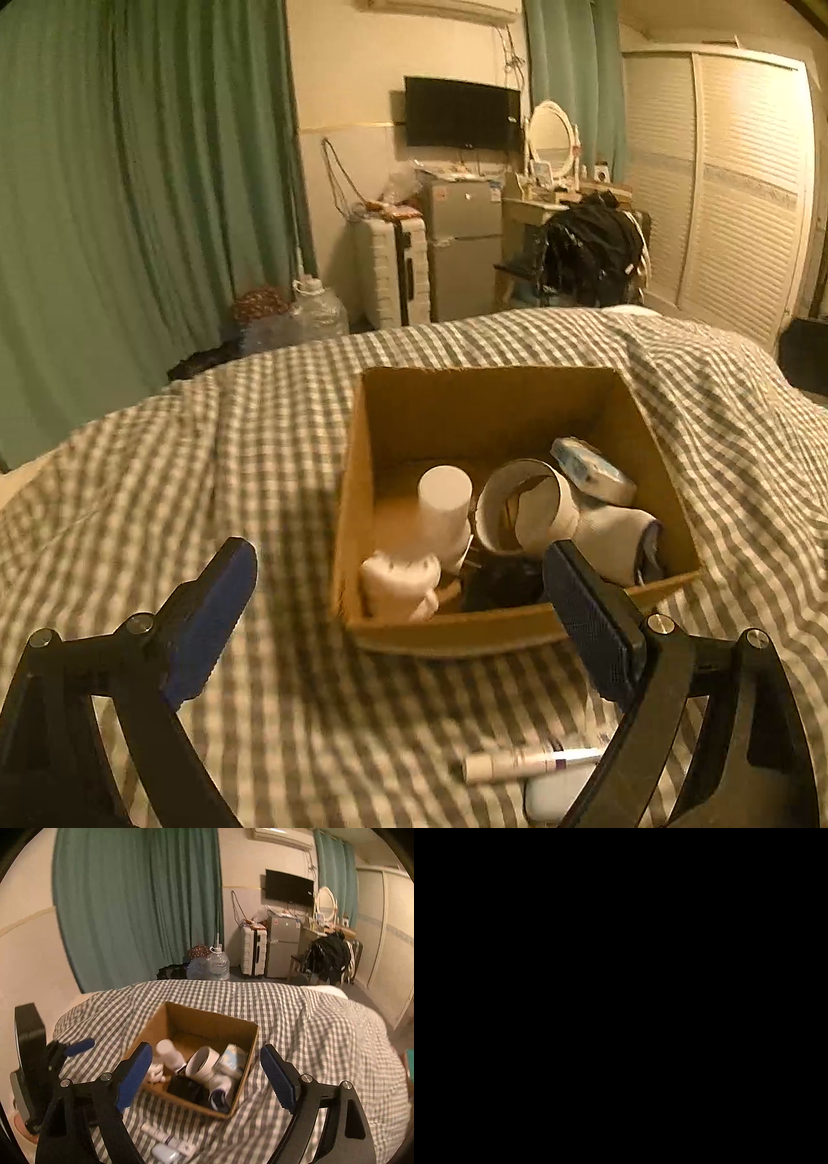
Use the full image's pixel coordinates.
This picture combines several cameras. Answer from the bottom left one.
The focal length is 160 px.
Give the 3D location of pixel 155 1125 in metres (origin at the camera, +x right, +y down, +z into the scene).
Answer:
(-0.107, 0.259, 0.246)

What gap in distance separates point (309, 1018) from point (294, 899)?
2058 mm

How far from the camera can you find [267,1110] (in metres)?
0.217

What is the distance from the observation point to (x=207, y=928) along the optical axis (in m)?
2.119

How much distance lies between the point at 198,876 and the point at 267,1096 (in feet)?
7.795

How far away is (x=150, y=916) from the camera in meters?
1.804

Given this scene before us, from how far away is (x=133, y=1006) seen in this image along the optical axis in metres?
0.480

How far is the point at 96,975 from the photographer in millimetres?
942

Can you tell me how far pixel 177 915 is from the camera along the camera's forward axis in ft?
6.446

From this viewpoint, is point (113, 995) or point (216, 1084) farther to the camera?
point (113, 995)

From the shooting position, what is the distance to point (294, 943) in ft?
5.395

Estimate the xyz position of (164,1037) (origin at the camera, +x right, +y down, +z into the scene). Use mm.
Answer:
(-106, 87, 380)

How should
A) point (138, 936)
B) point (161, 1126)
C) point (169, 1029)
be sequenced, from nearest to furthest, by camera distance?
1. point (161, 1126)
2. point (169, 1029)
3. point (138, 936)

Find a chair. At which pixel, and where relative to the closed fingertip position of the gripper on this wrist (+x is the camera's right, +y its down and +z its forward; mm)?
[329, 957], offset (977, -394, 835)

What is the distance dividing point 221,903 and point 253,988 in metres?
1.797

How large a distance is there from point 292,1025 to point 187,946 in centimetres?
212.6

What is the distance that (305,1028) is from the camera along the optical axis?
0.350 m

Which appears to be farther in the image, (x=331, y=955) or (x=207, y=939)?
(x=207, y=939)
